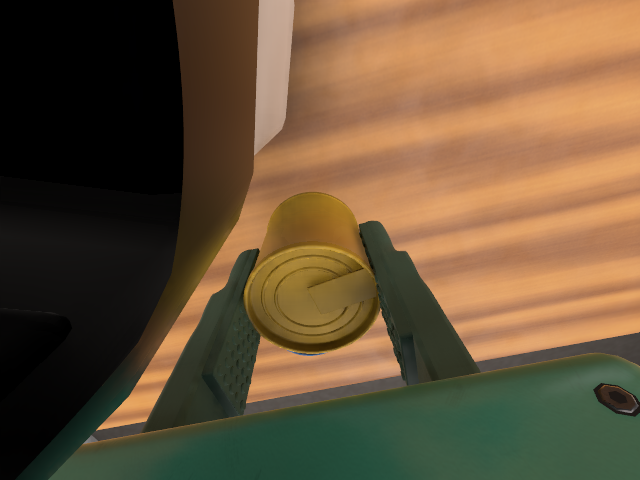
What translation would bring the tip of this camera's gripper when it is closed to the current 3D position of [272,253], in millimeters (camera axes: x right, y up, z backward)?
(-13, -2, 53)

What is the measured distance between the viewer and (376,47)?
0.544ft

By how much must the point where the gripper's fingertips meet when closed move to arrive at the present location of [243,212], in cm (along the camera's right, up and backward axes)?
(-5.6, 2.4, -6.6)

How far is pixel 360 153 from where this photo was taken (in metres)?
0.194

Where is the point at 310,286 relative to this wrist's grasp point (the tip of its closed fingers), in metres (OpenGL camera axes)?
(0.000, -0.014, 0.045)

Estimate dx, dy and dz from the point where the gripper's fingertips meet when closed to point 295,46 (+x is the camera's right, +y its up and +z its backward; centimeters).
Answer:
(-1.1, 11.9, -1.8)

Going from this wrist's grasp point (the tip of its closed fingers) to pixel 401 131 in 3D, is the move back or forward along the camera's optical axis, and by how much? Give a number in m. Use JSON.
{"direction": "forward", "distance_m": 0.042}

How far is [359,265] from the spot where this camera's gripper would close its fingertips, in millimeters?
51

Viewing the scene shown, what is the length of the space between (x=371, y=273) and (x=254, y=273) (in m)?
0.041

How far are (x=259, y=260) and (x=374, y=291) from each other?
0.146 feet

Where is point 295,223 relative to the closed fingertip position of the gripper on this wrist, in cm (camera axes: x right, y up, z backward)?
(-0.6, 1.0, 3.5)

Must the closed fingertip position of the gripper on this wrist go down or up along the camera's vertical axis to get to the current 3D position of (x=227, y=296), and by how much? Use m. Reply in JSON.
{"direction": "down", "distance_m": 0.018}

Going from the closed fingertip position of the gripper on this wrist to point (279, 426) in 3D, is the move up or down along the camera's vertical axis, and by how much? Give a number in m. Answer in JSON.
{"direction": "down", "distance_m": 0.027}

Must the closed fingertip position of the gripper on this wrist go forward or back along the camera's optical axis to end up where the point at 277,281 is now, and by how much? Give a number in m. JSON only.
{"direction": "back", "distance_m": 0.045}

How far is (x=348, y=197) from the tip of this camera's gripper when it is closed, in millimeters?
76

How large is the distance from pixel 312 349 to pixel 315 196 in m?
0.072

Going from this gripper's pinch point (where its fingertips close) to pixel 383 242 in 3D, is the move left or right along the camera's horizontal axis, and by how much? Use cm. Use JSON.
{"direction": "right", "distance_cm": 2.9}

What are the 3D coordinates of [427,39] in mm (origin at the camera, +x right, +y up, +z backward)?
(65, 121, -164)

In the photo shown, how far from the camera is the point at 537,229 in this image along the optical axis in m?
0.225

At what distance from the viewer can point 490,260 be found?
9.37 inches
